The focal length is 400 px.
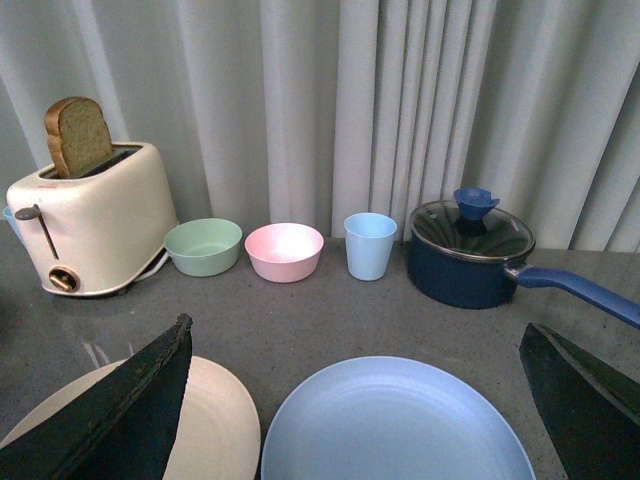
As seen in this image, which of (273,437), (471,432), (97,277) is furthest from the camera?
(97,277)

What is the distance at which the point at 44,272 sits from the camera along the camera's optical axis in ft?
1.68

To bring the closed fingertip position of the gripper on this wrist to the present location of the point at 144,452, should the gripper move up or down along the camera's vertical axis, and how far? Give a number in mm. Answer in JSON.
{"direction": "down", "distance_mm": 19}

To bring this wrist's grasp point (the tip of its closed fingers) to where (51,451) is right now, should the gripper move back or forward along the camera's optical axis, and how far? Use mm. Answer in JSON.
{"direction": "back", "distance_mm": 40}

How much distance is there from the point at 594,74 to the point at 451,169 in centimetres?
22.0

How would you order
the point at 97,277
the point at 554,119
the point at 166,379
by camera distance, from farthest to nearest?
the point at 554,119 → the point at 97,277 → the point at 166,379

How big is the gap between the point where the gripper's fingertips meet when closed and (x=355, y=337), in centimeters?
39.7

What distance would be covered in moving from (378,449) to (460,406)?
0.307 feet

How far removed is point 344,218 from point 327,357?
279 millimetres

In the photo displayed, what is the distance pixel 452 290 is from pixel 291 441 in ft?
0.95

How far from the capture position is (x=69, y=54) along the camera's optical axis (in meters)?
0.60

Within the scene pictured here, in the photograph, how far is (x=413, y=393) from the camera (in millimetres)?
406

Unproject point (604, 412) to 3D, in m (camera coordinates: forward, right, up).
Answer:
(0.074, 0.053, -0.031)

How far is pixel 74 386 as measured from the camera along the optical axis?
38.3 centimetres

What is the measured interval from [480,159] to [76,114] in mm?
592

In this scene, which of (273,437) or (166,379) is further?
(273,437)

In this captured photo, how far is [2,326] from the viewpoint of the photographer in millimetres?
502

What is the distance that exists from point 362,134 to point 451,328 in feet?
0.98

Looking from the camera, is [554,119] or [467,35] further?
[554,119]

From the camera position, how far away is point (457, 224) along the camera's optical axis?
554 mm

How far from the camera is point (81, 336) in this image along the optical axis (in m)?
0.48

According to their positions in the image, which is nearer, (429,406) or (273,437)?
(273,437)

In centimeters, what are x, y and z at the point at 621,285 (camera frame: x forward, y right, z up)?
(58.7, 44.9, -6.1)

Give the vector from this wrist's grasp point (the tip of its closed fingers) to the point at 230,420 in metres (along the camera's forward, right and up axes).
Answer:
(0.271, -0.092, -0.142)

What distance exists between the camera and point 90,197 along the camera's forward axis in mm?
476

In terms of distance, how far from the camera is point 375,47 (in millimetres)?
520

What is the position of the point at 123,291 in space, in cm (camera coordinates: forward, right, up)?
(55.9, -27.8, -6.6)
